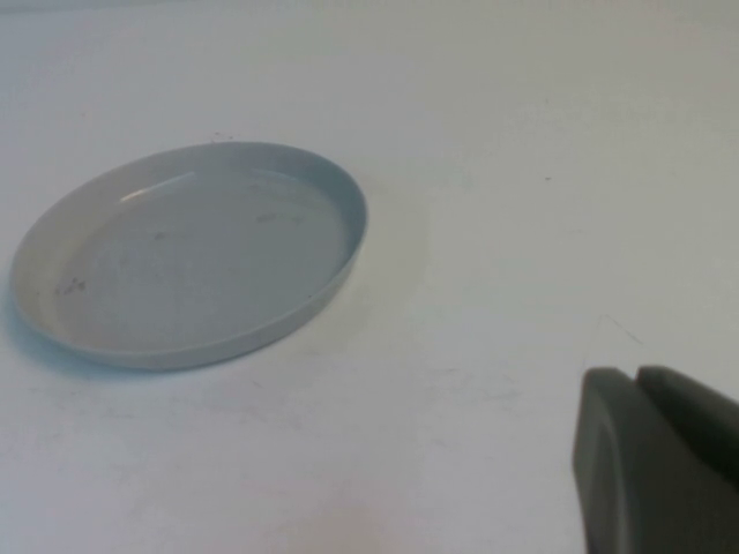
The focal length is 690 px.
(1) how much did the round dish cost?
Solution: can't tell from the photo
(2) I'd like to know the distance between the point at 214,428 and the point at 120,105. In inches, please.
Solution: Somewhere around 12.1 inches.
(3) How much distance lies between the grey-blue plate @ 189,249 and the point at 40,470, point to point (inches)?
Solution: Somewhere around 5.3 inches.
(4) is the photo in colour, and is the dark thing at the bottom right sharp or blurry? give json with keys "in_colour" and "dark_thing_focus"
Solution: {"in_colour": true, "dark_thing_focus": "blurry"}
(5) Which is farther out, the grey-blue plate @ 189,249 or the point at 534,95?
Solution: The point at 534,95 is farther.
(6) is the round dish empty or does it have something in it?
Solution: it's empty
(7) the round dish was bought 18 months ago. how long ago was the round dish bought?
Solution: 18 months ago
